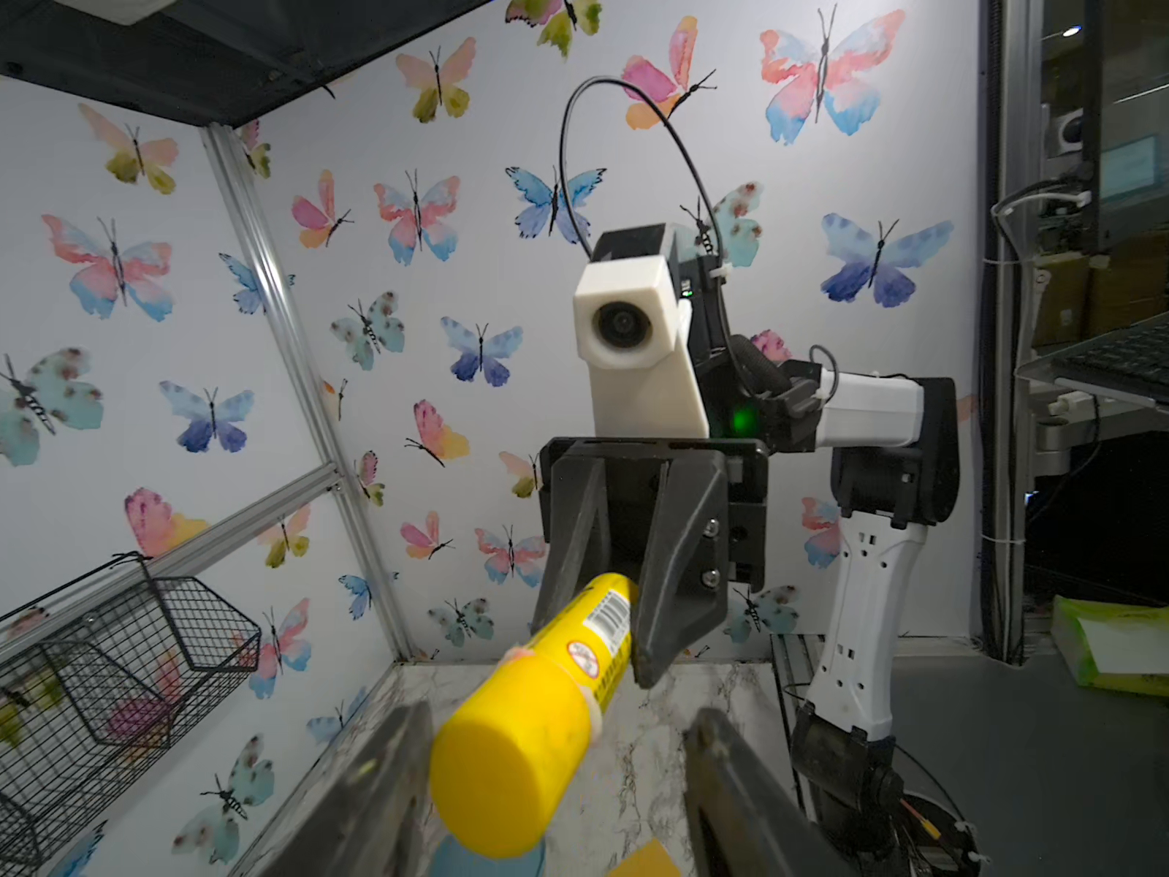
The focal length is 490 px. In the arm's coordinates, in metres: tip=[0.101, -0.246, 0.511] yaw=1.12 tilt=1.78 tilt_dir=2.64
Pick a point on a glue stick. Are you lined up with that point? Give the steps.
Glue stick: at (513, 741)
Spot straight below the gripper: (552, 725)
Error right in the image ≈ -0.005 m
Error up in the image ≈ -0.009 m
Image right, in the arm's axes = (cos(yaw), sin(yaw)) = (cos(1.12), sin(1.12)) = (0.436, 0.900)
Image up, in the arm's axes = (-sin(yaw), cos(yaw)) = (-0.900, 0.436)
Move = error right * image right + error up * image up = -0.005 * (0.436, 0.900) + (-0.009) * (-0.900, 0.436) = (0.006, -0.008) m
Goal = tip + move = (0.101, -0.246) + (0.006, -0.008) = (0.107, -0.254) m
Distance to move = sqrt(0.006^2 + (-0.008)^2) = 0.010 m
Lined up (within 0.02 m)? 0.010 < 0.02, so yes
